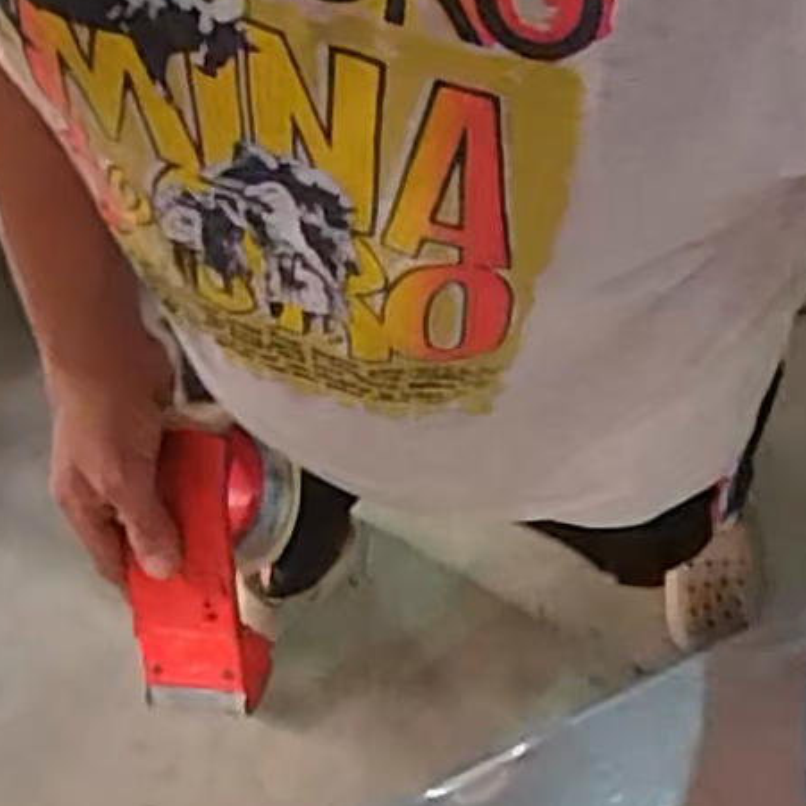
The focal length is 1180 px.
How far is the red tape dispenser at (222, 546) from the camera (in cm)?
66.2
